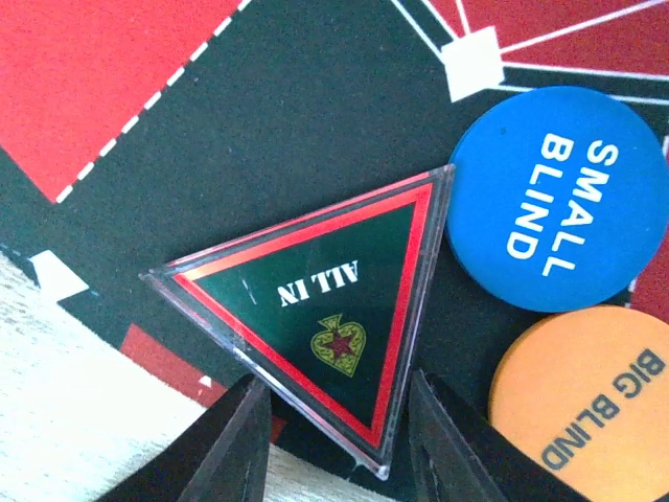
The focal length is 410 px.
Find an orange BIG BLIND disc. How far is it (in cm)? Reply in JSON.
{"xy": [585, 403], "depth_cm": 9.2}
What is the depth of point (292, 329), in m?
0.091
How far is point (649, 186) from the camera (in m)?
0.086
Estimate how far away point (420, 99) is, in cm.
9.1
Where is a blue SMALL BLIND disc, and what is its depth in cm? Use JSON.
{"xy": [559, 199], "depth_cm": 8.8}
